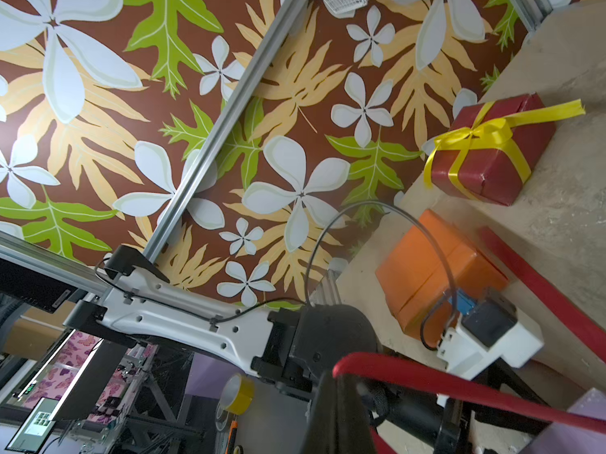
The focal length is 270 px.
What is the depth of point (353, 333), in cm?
21.2
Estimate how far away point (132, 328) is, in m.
0.292
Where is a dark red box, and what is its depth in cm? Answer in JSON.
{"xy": [494, 173], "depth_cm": 37.9}
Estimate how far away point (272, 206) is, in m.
0.664
